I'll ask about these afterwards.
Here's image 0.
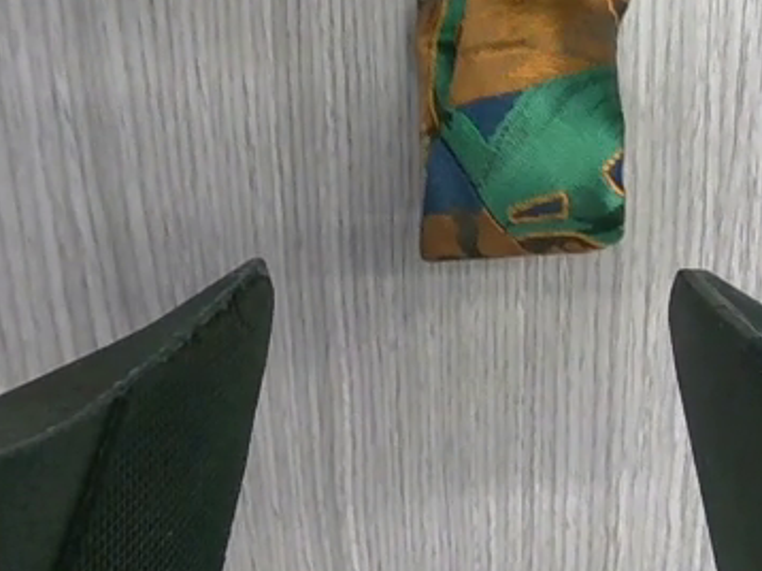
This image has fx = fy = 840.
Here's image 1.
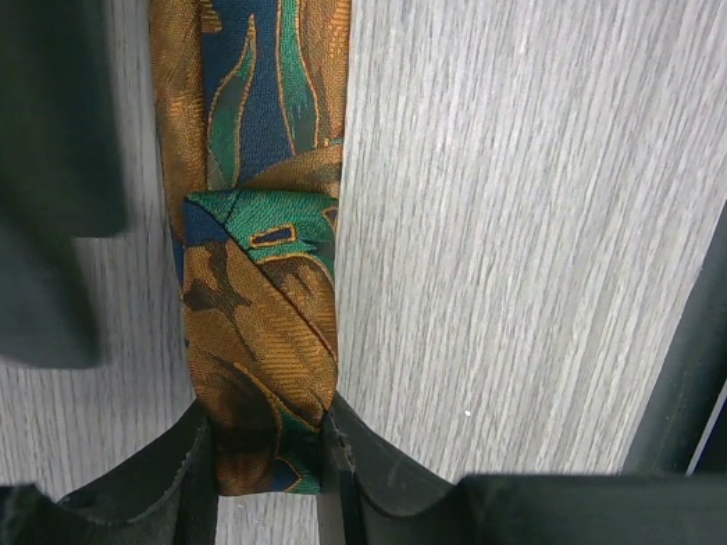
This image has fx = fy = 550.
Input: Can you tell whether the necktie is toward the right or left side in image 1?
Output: Left
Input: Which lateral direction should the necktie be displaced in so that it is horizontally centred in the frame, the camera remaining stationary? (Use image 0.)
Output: Left
